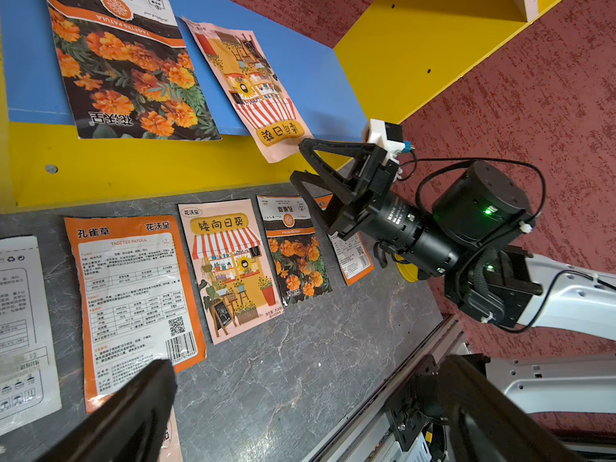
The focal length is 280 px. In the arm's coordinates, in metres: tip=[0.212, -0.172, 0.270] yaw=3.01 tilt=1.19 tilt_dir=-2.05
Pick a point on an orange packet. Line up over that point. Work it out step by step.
Orange packet: at (140, 315)
Spot straight below the gripper: (129, 399)
Gap right in the picture: about -0.013 m (measured parallel to the ground, though from here the point appears right of the landing spot)
Gap up in the picture: about 0.070 m
Picture right, in the arm's axes = (cos(yaw), sin(yaw)) = (cos(3.01), sin(3.01)) = (-0.991, 0.131)
Picture up, in the arm's axes = (-sin(yaw), cos(yaw)) = (-0.131, -0.991)
Move = gap right * picture right + gap up * picture up = -0.013 * (-0.991, 0.131) + 0.070 * (-0.131, -0.991) = (0.004, -0.071) m
Target = tip + move = (0.212, -0.172) + (0.004, -0.071) = (0.216, -0.243) m
Distance to move = sqrt(0.004^2 + (-0.071)^2) = 0.071 m
Lined up already (within 0.02 m)? 0.071 >= 0.02, so no
